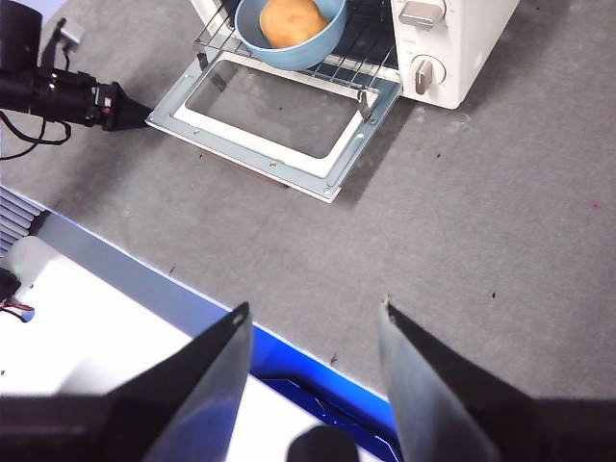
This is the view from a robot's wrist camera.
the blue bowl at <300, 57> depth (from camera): 432 mm
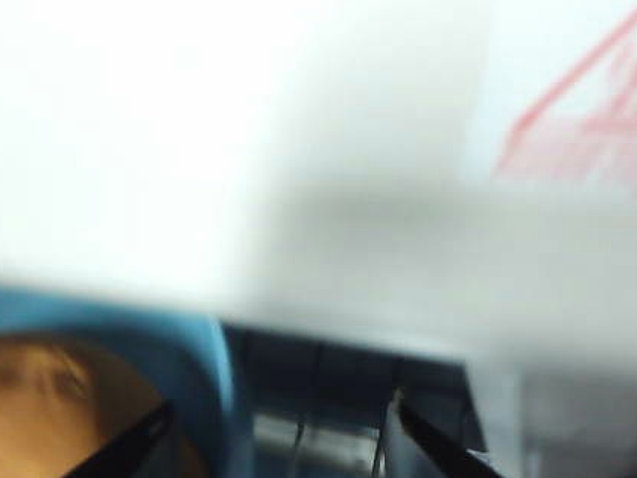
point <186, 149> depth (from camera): 70 mm
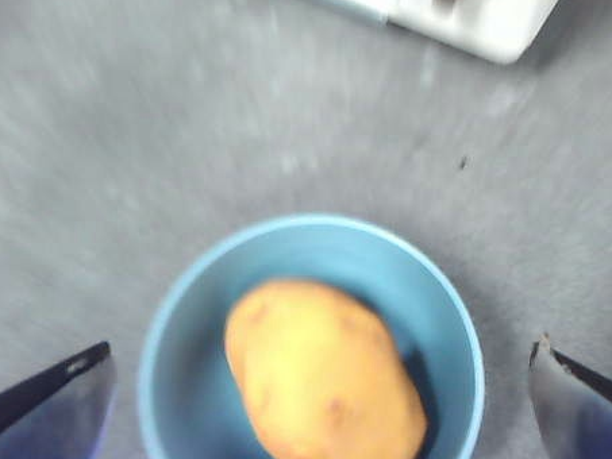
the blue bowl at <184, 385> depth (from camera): 237 mm
